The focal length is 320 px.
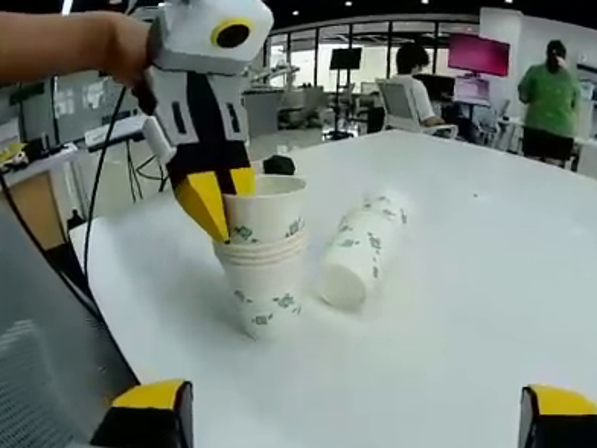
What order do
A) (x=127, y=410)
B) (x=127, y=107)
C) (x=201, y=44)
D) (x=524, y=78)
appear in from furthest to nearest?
1. (x=127, y=107)
2. (x=524, y=78)
3. (x=201, y=44)
4. (x=127, y=410)

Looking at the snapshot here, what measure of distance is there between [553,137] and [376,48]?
14.200 feet

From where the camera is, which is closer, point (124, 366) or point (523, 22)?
point (124, 366)

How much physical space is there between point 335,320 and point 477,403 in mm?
145

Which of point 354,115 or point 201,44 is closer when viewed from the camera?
point 201,44

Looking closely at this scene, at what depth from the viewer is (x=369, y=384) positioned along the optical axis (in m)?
0.215

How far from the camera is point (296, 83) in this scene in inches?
216.06

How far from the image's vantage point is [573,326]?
22.7cm

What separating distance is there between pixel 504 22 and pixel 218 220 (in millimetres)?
5335

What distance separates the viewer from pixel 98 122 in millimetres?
4719

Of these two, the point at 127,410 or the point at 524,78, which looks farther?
the point at 524,78

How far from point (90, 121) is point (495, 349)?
6.224 meters

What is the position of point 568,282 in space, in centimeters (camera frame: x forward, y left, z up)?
(29.3, -33.4, -7.4)

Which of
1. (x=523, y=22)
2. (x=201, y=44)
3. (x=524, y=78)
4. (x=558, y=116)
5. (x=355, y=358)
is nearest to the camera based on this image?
(x=201, y=44)

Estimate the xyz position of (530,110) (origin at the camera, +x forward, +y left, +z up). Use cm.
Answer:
(181.7, -167.5, 87.7)

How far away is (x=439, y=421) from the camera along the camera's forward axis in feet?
0.578

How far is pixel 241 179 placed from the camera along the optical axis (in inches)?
8.90

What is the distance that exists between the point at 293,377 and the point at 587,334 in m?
0.295

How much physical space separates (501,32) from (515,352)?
5206 mm

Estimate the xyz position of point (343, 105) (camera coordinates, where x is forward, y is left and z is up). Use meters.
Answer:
(5.230, -0.719, 2.033)

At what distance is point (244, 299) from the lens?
0.810 ft

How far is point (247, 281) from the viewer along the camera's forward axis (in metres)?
0.232

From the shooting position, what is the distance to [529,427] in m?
0.065
